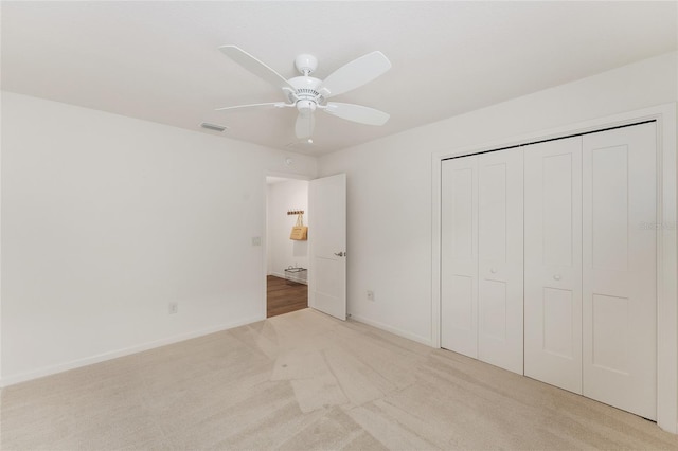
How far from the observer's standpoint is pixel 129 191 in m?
2.87

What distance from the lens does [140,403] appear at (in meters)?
2.06

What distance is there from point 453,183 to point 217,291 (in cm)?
306

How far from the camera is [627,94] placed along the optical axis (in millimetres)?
1943

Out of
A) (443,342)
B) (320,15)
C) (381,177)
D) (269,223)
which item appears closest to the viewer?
(320,15)

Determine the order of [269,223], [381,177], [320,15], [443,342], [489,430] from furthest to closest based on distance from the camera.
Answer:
[269,223], [381,177], [443,342], [489,430], [320,15]

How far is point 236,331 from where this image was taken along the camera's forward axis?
11.3 ft

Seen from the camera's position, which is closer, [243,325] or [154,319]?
[154,319]

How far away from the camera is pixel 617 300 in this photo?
2.02 metres

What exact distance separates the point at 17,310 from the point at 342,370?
2.83 meters

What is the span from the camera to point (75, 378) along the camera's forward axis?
240cm

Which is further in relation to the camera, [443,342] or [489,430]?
[443,342]

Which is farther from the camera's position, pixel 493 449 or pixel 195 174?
pixel 195 174

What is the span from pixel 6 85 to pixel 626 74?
15.3 feet

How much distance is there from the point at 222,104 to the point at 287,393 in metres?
2.53

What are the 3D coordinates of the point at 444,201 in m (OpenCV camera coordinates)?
(1.12, -0.25, 2.95)

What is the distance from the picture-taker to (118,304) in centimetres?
281

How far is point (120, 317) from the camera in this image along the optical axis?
282 cm

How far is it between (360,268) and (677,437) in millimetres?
2873

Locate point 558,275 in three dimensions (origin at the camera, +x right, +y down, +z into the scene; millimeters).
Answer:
(1792, 410, 2258)

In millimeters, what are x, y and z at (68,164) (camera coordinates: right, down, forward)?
(-2499, -562, 2557)

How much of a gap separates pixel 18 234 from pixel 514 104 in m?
4.42

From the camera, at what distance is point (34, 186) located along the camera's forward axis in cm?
241
